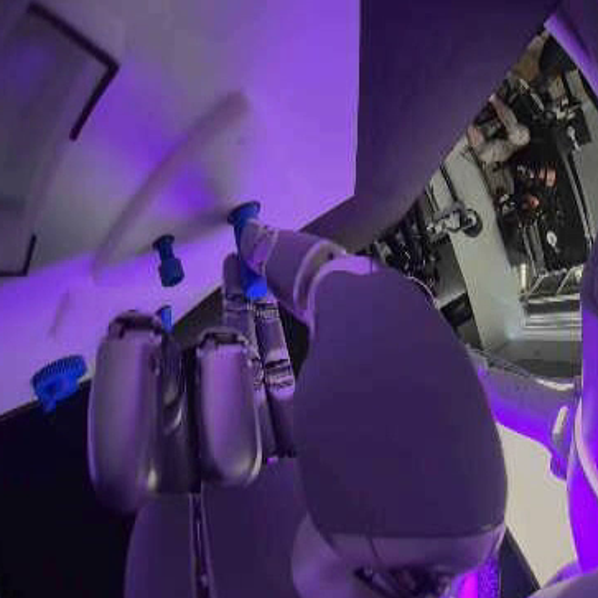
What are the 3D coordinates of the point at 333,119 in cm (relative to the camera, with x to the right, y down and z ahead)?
(1.7, -7.8, 10.6)

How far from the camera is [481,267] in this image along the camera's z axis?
216.3cm

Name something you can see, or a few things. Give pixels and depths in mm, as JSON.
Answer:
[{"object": "blue peg", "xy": [168, 261], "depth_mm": 106}]

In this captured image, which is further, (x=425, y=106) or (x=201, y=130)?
(x=425, y=106)

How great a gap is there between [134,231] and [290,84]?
87mm

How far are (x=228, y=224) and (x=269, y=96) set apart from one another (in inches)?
3.02

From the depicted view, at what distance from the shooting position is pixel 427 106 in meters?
0.125

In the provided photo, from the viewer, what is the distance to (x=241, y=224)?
123mm

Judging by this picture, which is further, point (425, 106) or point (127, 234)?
point (425, 106)

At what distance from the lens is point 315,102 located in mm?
90

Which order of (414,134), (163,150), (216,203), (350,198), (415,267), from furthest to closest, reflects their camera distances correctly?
(415,267)
(350,198)
(414,134)
(216,203)
(163,150)

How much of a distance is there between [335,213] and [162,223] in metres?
0.190

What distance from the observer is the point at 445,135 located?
179 millimetres

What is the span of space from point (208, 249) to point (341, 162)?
108 millimetres

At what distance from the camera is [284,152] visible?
0.112 metres

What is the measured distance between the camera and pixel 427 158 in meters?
0.219

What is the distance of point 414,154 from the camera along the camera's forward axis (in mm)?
193

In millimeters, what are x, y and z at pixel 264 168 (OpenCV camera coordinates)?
(-19, -57, 115)
